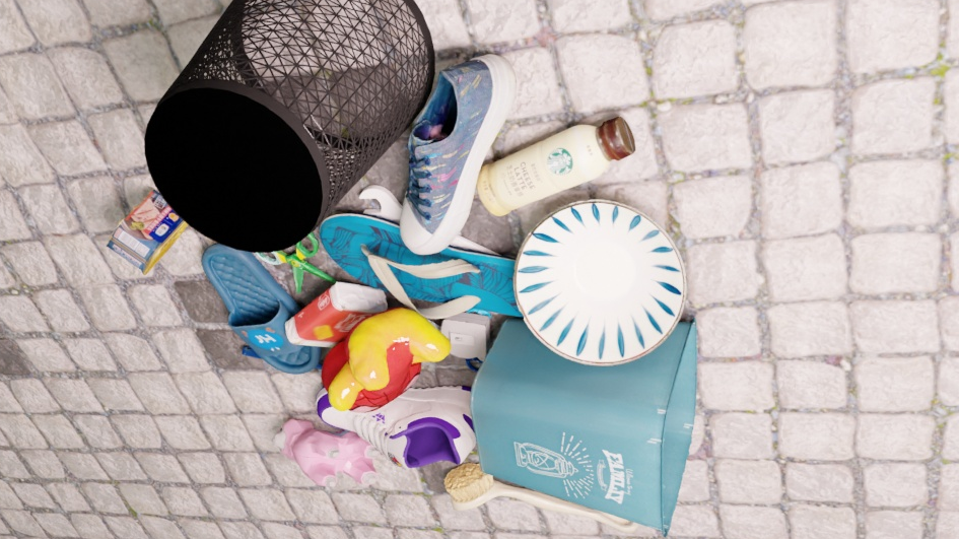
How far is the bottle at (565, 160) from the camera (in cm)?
93.9
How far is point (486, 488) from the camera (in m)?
1.254
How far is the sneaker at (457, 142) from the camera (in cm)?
94.2
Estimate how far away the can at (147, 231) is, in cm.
112.4
